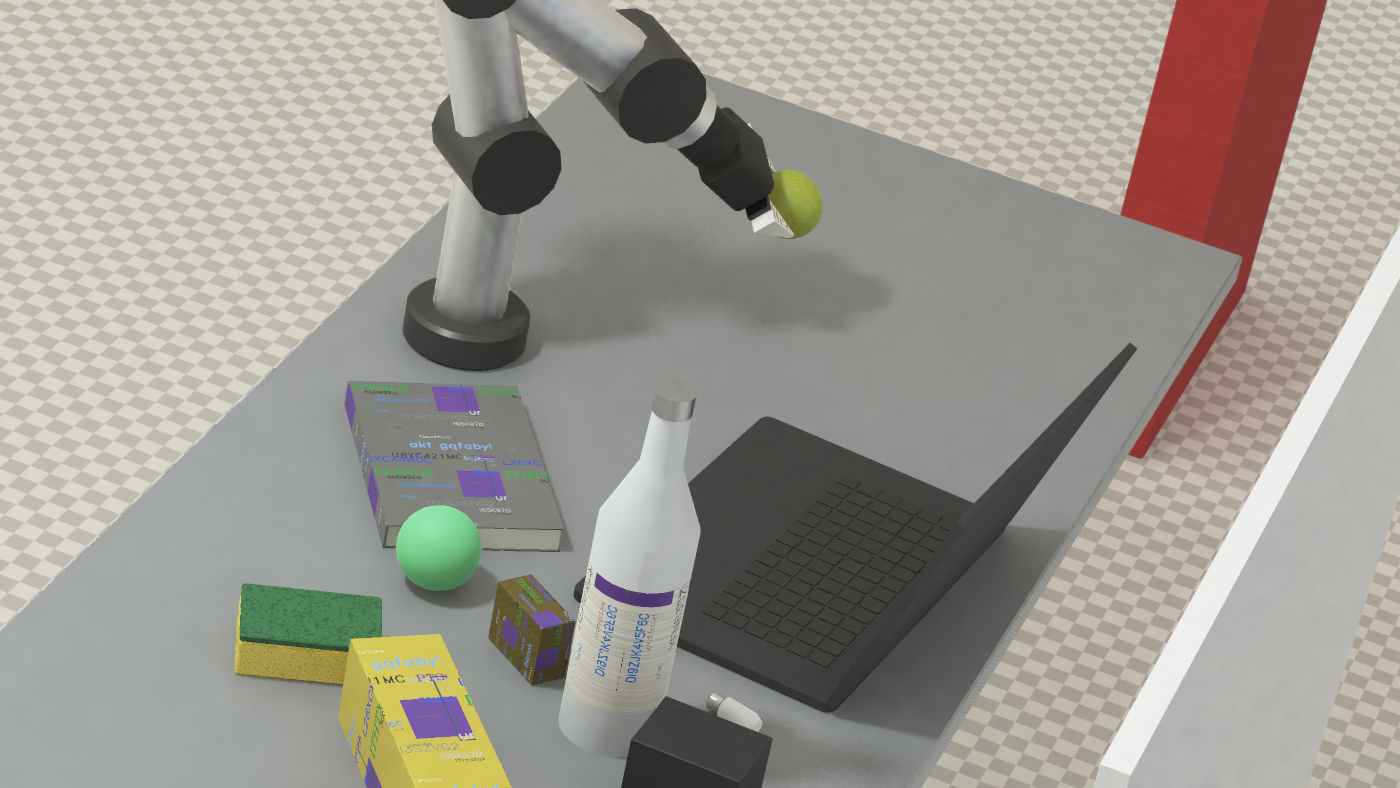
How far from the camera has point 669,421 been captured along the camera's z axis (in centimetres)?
296.4

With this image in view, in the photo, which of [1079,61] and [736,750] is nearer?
[736,750]

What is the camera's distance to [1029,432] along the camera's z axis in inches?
141.56

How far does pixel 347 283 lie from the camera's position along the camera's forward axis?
4991 mm

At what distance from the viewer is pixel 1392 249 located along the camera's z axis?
321.2cm

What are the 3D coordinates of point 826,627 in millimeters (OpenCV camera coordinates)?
(100, 184, 3262)

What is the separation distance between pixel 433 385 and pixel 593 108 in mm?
595

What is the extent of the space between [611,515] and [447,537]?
0.23m

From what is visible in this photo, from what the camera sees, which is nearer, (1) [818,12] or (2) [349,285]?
(2) [349,285]

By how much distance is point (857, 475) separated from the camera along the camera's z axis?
3464 millimetres

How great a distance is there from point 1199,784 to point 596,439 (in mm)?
676

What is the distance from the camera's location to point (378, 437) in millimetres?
3365

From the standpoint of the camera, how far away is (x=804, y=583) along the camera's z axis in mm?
3311

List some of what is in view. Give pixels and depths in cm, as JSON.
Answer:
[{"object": "sponge", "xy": [301, 631], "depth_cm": 309.2}, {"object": "box", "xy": [531, 629], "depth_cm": 313.4}]

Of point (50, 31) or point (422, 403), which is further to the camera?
point (50, 31)

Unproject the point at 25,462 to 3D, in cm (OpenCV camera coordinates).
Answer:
(-74.0, 7.5, 454.5)

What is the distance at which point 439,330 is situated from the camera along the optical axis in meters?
3.50

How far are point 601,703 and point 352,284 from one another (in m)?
1.99
